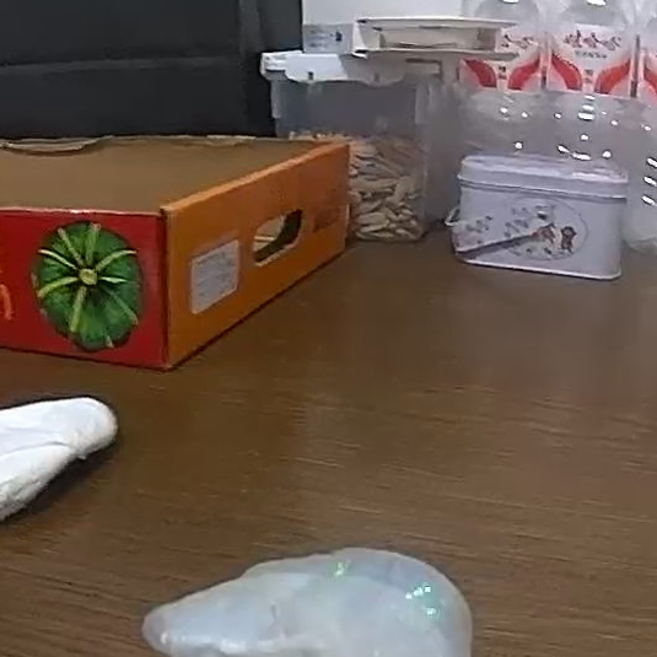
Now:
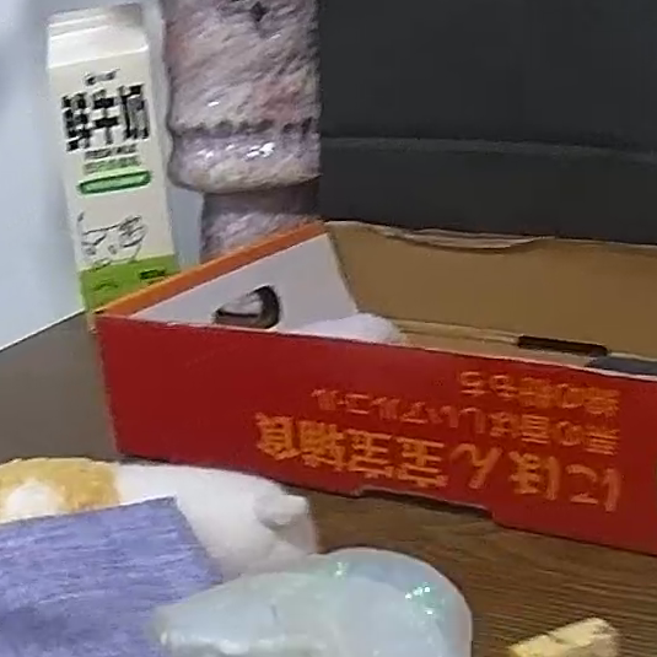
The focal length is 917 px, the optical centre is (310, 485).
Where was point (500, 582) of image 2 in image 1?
out of view
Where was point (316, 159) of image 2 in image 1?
out of view
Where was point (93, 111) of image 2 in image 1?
out of view
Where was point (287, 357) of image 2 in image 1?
out of view
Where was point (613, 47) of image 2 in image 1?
out of view
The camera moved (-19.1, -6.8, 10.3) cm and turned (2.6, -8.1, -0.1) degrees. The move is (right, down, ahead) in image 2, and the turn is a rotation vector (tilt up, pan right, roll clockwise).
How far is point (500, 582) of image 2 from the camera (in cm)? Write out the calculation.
Same point in image 1: out of view, so can't triangulate
Depth by eye ~ 31.6 cm
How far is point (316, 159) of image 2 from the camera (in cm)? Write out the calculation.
Same point in image 1: out of view, so can't triangulate
Depth by eye ~ 58.4 cm
